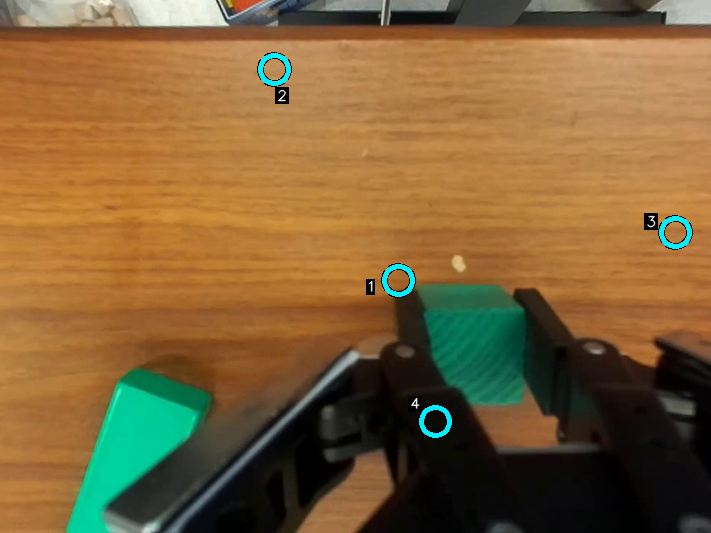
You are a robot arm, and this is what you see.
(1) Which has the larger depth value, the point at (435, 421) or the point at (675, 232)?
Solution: The point at (675, 232)
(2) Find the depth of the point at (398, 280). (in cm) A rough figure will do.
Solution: About 19 centimetres
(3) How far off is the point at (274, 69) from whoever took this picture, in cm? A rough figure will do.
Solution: About 18 centimetres
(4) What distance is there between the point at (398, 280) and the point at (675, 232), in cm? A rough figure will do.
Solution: About 10 centimetres
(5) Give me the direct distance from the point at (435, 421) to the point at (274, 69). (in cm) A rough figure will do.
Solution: About 13 centimetres
